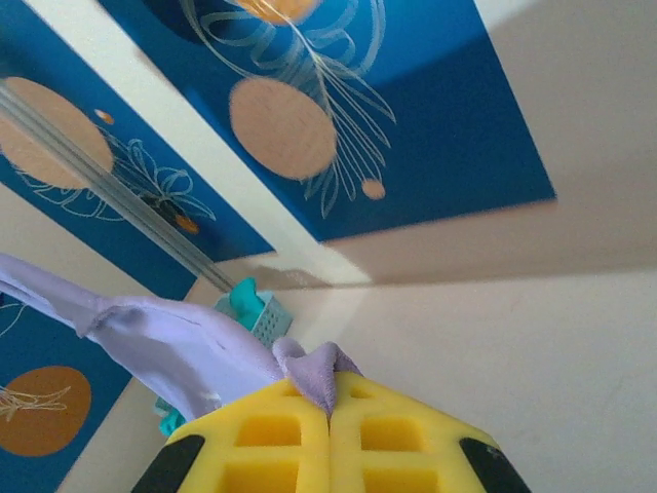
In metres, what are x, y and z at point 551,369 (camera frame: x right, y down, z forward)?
(0.276, 0.150, 0.491)

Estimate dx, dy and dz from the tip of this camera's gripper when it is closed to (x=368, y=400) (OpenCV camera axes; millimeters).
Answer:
(6, -5, -18)

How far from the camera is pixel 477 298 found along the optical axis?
62.5 cm

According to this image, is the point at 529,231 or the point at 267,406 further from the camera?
the point at 529,231

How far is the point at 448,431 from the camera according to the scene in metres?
0.065

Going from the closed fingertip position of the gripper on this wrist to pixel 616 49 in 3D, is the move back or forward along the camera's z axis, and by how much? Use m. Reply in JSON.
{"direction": "forward", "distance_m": 0.257}

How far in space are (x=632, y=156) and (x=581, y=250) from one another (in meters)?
0.157

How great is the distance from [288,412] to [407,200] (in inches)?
21.48

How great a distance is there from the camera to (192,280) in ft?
3.333

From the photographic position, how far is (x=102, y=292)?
0.858 meters

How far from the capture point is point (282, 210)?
28.89 inches

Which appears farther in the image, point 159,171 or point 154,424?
point 154,424

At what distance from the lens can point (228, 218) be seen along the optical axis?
831 mm

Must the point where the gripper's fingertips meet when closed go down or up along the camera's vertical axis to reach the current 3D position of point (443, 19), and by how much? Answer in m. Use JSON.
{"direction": "up", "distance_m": 0.252}

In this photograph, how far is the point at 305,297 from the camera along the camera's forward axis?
2.990 feet

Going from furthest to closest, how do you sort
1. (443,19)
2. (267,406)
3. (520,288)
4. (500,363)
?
(520,288)
(500,363)
(443,19)
(267,406)

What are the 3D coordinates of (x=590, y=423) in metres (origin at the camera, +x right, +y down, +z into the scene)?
(0.284, 0.190, 0.429)

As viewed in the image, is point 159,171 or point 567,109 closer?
point 567,109

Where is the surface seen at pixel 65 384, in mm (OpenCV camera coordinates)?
(-514, 272, 786)

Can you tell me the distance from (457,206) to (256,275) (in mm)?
569

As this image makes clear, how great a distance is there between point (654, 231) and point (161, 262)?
92.6 centimetres

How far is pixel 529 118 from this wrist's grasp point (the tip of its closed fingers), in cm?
43.1

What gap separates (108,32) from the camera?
562 millimetres

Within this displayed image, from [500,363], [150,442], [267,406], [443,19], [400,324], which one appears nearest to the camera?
[267,406]

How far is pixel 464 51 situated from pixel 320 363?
40.6 cm

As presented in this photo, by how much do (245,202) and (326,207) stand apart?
0.573 feet

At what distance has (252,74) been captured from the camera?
52.3 cm
